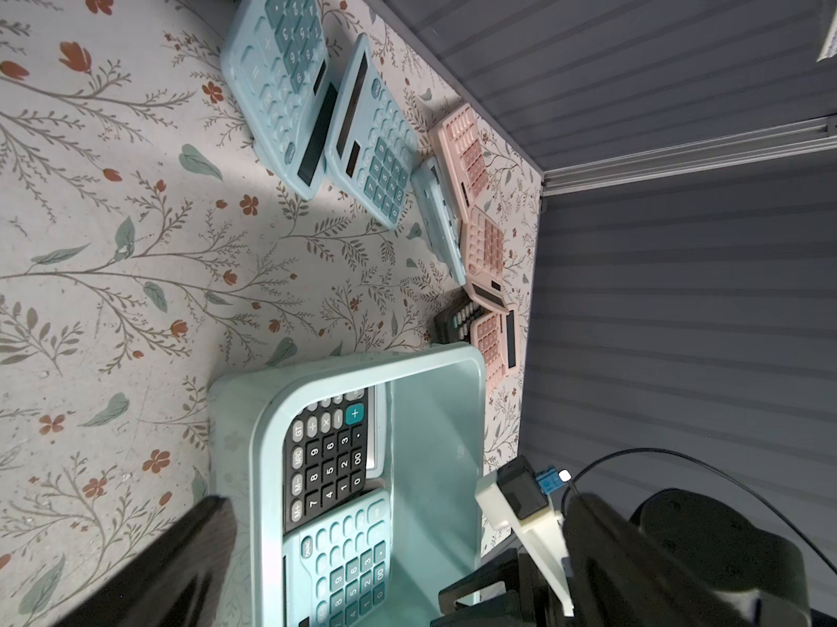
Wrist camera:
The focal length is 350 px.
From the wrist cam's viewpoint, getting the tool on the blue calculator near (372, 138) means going up.
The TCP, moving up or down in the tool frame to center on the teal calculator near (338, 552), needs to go 25 centimetres down.
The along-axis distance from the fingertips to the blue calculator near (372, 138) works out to 33 centimetres.
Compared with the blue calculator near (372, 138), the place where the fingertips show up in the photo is lower.
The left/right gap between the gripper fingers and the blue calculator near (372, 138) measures 2 centimetres left.
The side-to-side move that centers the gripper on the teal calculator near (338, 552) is 5 centimetres left.
